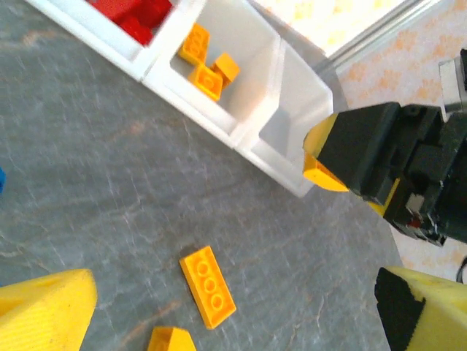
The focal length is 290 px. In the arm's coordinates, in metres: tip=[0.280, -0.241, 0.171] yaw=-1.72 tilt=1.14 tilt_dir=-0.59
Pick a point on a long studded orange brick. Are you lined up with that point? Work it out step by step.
Long studded orange brick: at (201, 270)
Where the gripper would land if lowered straight down: (81, 310)
Error right in the picture ≈ 0.093 m
Error up in the picture ≈ 0.037 m
Picture right, in the arm's axes = (cos(yaw), sin(yaw)) = (cos(-1.72), sin(-1.72)) = (-0.149, -0.989)
Picture up, in the arm's axes = (-sin(yaw), cos(yaw)) = (0.989, -0.149)
Move = error right * picture right + error up * picture up = 0.093 * (-0.149, -0.989) + 0.037 * (0.989, -0.149) = (0.023, -0.097) m
New position = tip + move = (0.280, -0.241) + (0.023, -0.097) = (0.303, -0.338) m
Length of the move = sqrt(0.023^2 + (-0.097)^2) = 0.100 m
Lined up (within 0.02 m)? 0.100 >= 0.02, so no
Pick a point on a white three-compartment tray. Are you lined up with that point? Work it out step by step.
White three-compartment tray: at (263, 116)
Where the gripper would land if lowered straight down: (81, 310)
Error right in the picture ≈ 0.123 m
Error up in the picture ≈ 0.197 m
Picture right, in the arm's axes = (cos(yaw), sin(yaw)) = (cos(-1.72), sin(-1.72)) = (-0.149, -0.989)
Picture up, in the arm's axes = (-sin(yaw), cos(yaw)) = (0.989, -0.149)
Move = error right * picture right + error up * picture up = 0.123 * (-0.149, -0.989) + 0.197 * (0.989, -0.149) = (0.177, -0.151) m
New position = tip + move = (0.280, -0.241) + (0.177, -0.151) = (0.457, -0.392) m
Length of the move = sqrt(0.177^2 + (-0.151)^2) = 0.233 m
Lined up (within 0.02 m)? 0.233 >= 0.02, so no
